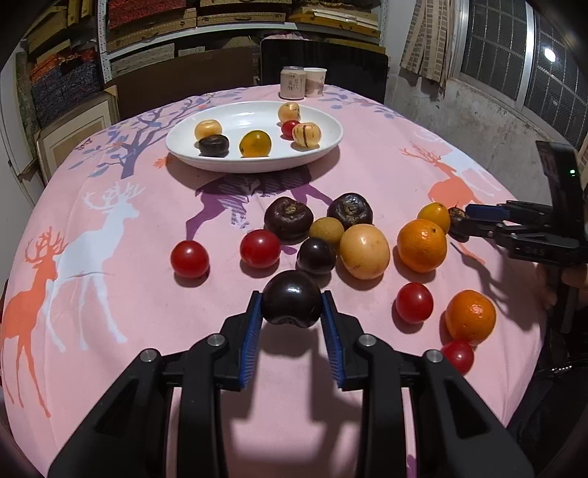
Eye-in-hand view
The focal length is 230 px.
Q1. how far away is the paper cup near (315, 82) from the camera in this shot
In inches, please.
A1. 19.4 inches.

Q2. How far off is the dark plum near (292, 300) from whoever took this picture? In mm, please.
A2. 107 millimeters.

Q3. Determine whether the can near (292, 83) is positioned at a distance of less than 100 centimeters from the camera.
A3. Yep.

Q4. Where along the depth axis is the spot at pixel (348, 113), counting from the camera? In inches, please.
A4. 17.7 inches.

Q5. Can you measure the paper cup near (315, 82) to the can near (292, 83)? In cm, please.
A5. 7.3 centimeters.

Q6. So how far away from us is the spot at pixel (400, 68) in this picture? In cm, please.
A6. 119.9 centimeters.

